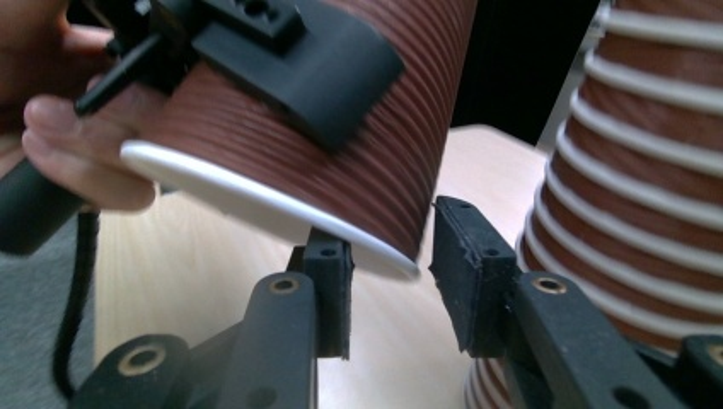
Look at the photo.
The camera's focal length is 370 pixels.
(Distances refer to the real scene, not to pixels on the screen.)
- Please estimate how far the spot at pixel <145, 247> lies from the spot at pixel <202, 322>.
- 0.111 m
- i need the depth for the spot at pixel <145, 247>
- 0.332 m
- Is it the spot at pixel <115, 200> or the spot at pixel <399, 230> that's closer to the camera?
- the spot at pixel <399, 230>
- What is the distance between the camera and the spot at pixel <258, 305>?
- 0.065 m
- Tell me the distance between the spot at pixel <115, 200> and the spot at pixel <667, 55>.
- 0.178 m
